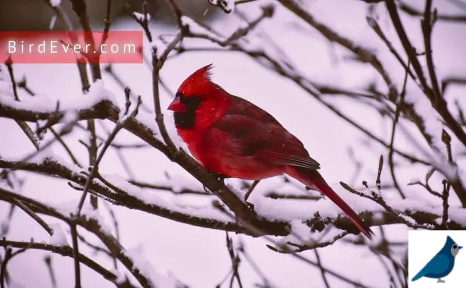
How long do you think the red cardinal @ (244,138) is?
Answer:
approximately 0.205 m
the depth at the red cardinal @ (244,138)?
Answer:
approximately 0.676 m
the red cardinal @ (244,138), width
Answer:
approximately 0.065 m
